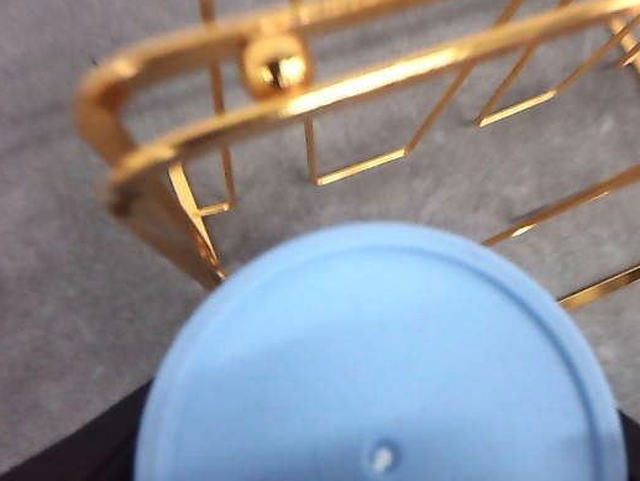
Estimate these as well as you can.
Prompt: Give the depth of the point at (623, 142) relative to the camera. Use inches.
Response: ~10.2 inches

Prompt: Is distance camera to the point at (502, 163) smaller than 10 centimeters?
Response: no

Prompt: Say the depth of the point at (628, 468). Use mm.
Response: ~77 millimeters

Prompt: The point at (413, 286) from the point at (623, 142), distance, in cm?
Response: ~23.2 centimeters

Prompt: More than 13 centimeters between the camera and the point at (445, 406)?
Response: no

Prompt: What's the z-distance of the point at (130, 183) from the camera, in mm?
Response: ~80 millimeters

